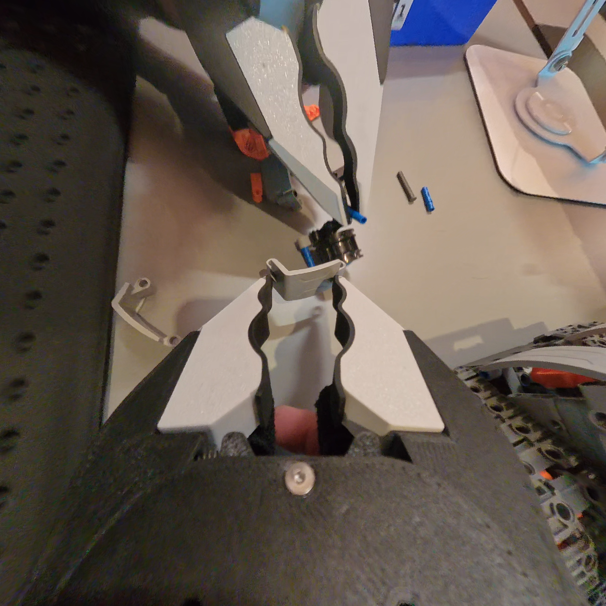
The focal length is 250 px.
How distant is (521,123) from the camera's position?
284 millimetres

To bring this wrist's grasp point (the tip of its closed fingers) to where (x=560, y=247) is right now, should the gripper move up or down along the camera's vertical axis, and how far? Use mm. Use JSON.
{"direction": "up", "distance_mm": 37}

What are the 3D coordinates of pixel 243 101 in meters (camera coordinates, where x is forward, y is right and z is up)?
(0.116, -0.027, 0.092)

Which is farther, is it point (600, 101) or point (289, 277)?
point (600, 101)

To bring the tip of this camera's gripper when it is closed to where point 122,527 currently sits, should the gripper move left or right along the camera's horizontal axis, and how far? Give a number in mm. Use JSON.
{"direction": "left", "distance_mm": 31}

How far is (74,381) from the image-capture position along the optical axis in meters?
0.128

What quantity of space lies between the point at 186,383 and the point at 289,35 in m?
0.145

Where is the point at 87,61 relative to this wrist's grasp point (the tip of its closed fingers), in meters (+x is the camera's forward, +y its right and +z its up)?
(0.036, -0.160, 0.164)

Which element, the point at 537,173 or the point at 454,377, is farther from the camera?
the point at 537,173

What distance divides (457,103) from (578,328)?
0.263 m

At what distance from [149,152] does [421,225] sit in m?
0.228

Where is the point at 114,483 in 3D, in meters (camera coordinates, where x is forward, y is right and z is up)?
(0.052, -0.038, -0.037)

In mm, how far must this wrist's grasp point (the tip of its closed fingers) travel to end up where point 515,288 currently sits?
190

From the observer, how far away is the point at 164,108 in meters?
0.212

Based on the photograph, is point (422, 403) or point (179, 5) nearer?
point (422, 403)

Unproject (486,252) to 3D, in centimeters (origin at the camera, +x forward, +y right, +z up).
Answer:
(22.2, 16.0, 4.4)

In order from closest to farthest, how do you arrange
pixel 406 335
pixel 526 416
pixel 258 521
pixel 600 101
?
pixel 258 521
pixel 406 335
pixel 526 416
pixel 600 101

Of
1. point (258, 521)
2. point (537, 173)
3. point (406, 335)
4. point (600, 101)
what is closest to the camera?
point (258, 521)

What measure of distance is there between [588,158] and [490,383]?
1.059ft

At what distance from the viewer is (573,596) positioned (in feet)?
0.130

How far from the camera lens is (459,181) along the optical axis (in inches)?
9.61

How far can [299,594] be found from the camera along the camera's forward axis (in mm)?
37

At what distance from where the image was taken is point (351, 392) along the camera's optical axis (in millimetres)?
71

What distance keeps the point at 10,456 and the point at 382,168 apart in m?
0.302

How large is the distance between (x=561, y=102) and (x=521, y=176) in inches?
5.65

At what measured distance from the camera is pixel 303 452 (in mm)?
119

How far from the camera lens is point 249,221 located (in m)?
0.193
